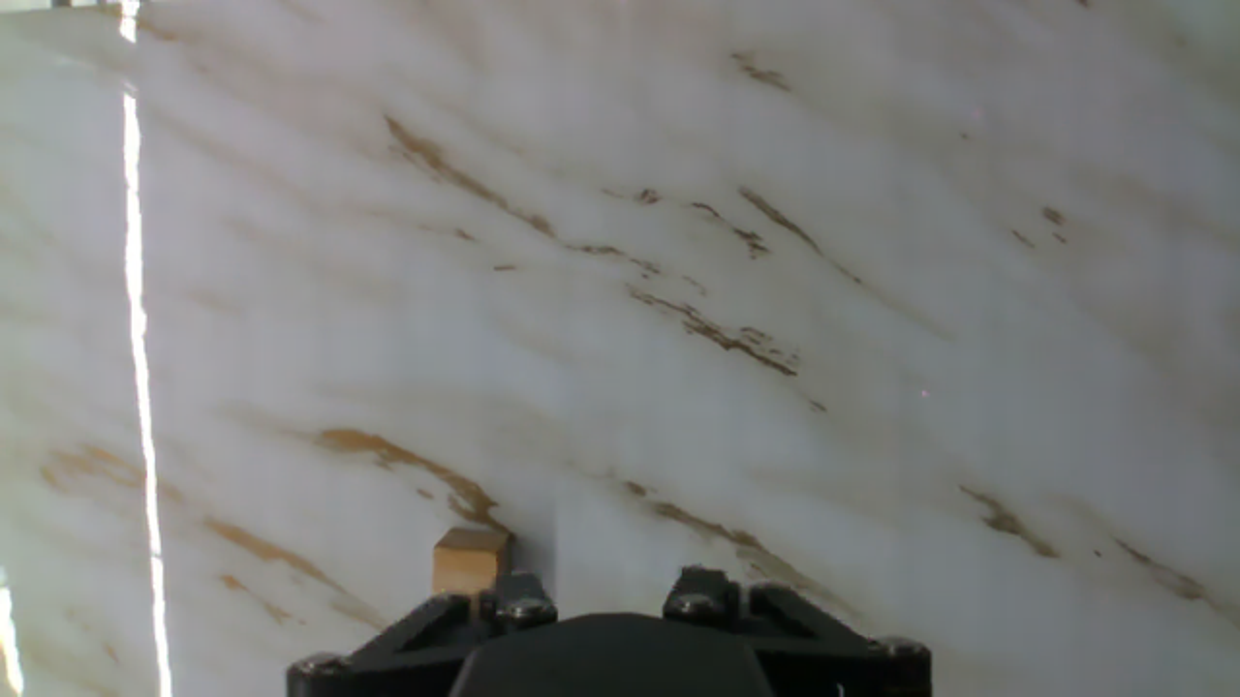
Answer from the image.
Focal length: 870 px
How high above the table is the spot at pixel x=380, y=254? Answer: ~0.0 centimetres
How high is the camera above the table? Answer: ~41.6 centimetres
